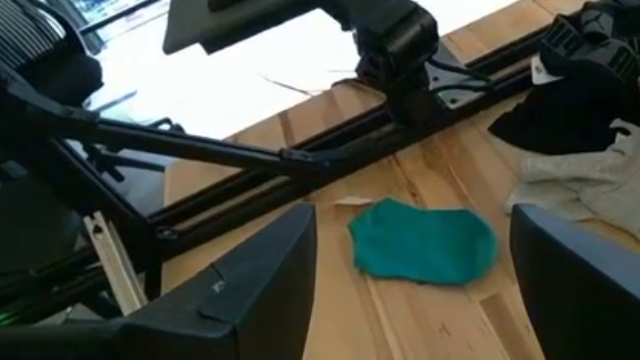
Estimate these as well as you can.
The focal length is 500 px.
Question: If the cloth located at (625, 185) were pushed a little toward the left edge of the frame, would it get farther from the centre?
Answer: no

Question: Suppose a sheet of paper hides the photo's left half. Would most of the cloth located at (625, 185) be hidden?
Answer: no

